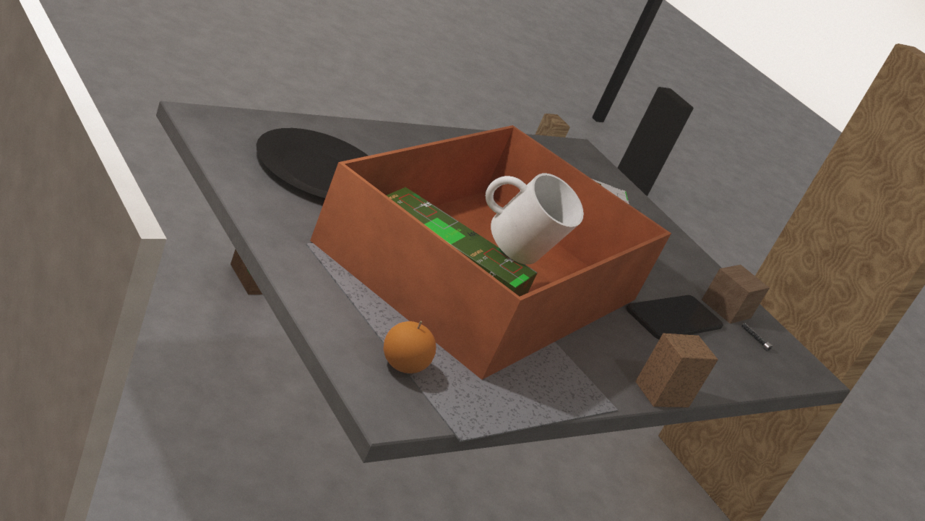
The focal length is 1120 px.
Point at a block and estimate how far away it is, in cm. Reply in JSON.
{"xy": [735, 294], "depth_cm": 169.7}
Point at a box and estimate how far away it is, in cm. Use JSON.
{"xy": [676, 370], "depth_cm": 140.5}
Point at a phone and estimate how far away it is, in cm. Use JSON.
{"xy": [674, 316], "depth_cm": 164.3}
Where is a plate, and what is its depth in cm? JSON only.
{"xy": [305, 157], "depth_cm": 163.6}
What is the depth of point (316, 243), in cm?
144.8
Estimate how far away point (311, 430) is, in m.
2.50
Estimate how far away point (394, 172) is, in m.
1.51
